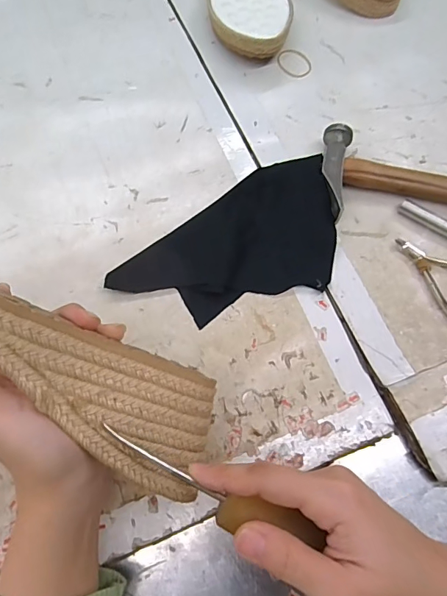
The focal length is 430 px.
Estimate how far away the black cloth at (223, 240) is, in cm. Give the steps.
Edges: (104, 288), (333, 216)
Real span ≈ 20.2 cm
Apparent span = √((333 − 104)² + (288 − 216)²) = 240 px
Distance from the camera = focal length × real span / apparent span = 430 × 20.2 / 240 = 36.2 cm
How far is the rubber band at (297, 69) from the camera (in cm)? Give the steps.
Edges: (277, 63), (311, 63)
Real span ≈ 3.7 cm
Apparent span = 311 − 277 = 34 px
Distance from the camera = focal length × real span / apparent span = 430 × 3.7 / 34 = 46.8 cm
